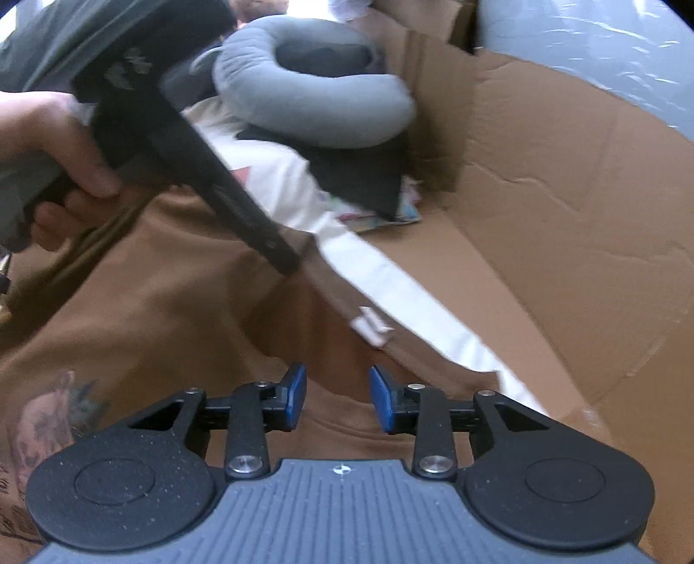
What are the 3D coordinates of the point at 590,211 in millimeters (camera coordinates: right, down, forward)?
(185, -62, 189)

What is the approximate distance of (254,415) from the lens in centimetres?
7.7

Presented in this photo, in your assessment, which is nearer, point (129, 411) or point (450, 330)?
point (129, 411)

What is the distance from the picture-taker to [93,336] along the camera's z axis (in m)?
0.185

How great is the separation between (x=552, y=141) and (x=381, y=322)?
0.206 meters

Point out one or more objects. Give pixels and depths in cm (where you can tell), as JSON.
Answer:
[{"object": "brown garment", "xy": [173, 313], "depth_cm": 20.5}, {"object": "tag", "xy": [371, 328], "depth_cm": 21.0}, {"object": "printed graphic", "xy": [52, 416]}]

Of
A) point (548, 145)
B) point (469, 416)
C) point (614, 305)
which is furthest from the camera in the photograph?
point (548, 145)

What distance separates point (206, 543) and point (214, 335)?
176 millimetres

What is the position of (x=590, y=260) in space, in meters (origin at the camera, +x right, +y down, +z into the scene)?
(0.188, -0.025, 0.197)

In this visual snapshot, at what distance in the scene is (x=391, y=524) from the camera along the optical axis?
0.043 m

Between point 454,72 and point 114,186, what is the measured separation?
34.5 centimetres

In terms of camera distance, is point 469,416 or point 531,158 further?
point 531,158

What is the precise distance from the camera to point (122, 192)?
13.9 cm

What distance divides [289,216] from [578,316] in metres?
0.268

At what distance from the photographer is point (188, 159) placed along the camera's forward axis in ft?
0.417

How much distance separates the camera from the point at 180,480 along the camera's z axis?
4.8 cm

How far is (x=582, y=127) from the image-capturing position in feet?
0.571

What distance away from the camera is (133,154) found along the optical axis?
125mm
